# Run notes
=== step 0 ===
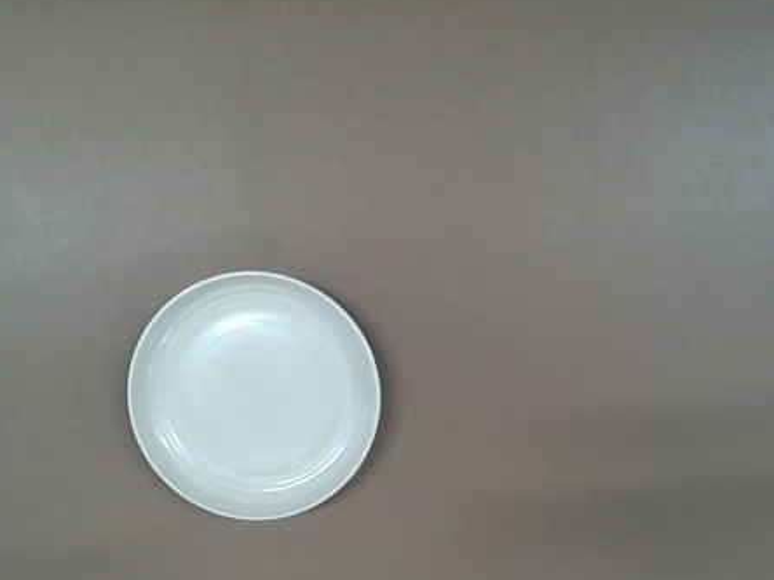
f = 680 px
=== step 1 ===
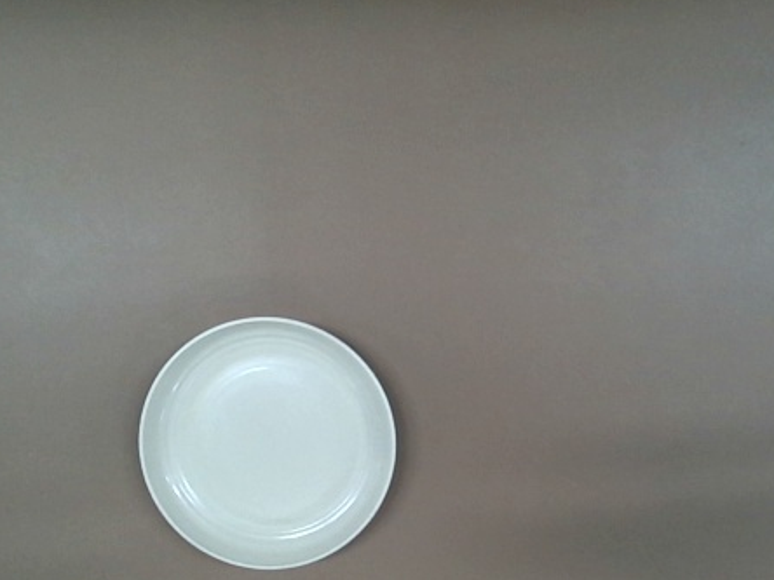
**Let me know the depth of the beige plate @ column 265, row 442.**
About 54.1 centimeters

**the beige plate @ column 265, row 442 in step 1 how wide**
About 20.0 centimeters

